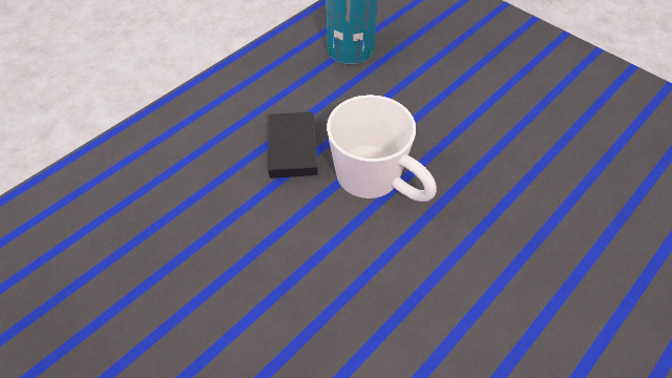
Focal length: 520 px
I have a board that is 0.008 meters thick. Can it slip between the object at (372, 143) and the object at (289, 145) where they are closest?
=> Yes
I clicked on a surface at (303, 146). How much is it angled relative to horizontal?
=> Approximately 0 degrees
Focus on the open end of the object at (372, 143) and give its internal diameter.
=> Approximately 0.069 meters
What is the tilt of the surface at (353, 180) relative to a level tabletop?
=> Approximately 83 degrees
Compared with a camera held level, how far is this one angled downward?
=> Approximately 54 degrees
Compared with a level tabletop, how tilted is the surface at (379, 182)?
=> Approximately 83 degrees
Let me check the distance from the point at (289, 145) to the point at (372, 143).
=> Approximately 0.079 meters
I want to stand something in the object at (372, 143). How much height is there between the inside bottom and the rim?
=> Approximately 0.058 meters
